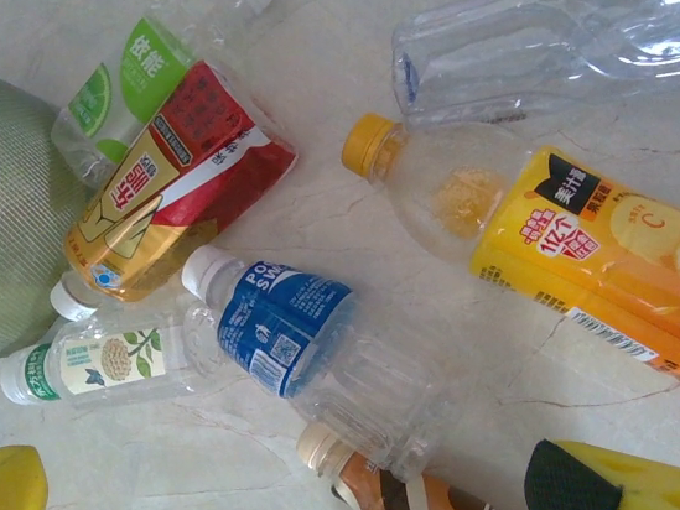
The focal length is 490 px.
Gripper direction (vertical, image) to get away from the yellow-capped juice bottle: down.
Keeping the gripper fixed, to line up with it the yellow-capped juice bottle would have to be pushed in this view to the left.
